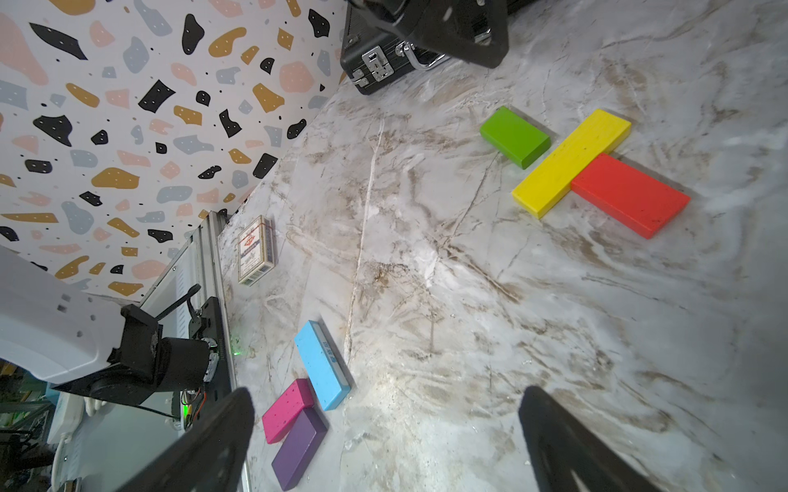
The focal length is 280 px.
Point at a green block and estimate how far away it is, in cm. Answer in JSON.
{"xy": [515, 137], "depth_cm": 25.2}
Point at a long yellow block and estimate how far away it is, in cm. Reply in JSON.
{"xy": [603, 130], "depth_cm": 21.4}
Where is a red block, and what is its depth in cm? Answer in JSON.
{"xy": [641, 202], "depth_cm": 18.5}
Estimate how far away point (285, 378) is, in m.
0.32
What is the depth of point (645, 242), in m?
0.19
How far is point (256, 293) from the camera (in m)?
0.41
